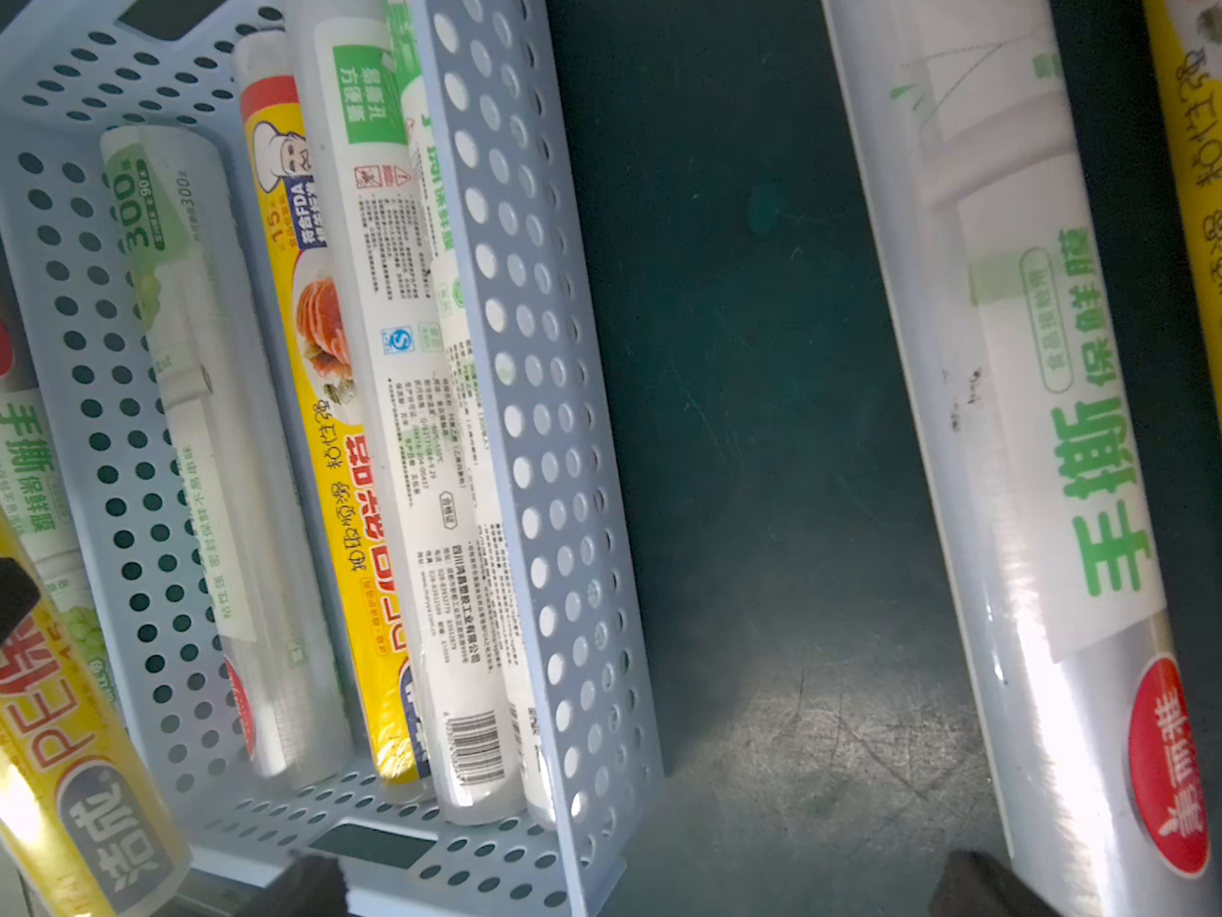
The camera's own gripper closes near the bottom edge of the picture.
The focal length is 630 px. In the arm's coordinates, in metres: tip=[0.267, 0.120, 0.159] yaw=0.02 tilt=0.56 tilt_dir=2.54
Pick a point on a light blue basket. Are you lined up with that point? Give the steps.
Light blue basket: at (507, 887)
Spot straight below the gripper: (835, 631)
Offset right in the picture ≈ -0.097 m
Offset up in the picture ≈ -0.084 m
Picture right, in the arm's axes = (cos(yaw), sin(yaw)) = (cos(0.02), sin(0.02)) = (1.000, 0.020)
Picture up, in the arm's axes = (-sin(yaw), cos(yaw)) = (-0.020, 1.000)
Move = offset right · picture right + offset up · picture up = -0.097 · (1.000, 0.020) + (-0.084) · (-0.020, 1.000) = (-0.095, -0.086) m
Goal = tip + move = (0.267, 0.120) + (-0.095, -0.086) = (0.172, 0.034) m
Length of the move = √((-0.095)² + (-0.086)²) = 0.128 m
Lined up (within 0.02 m)? 0.128 ≥ 0.02, so no
